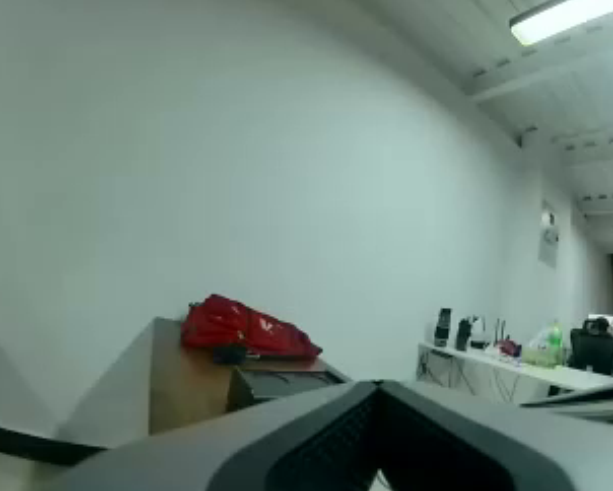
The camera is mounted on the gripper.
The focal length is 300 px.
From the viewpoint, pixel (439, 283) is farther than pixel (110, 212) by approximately 0.8 meters.
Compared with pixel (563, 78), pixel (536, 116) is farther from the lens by 0.6 meters.
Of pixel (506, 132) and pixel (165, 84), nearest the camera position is pixel (165, 84).
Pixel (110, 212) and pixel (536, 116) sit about 3.3 meters from each other.
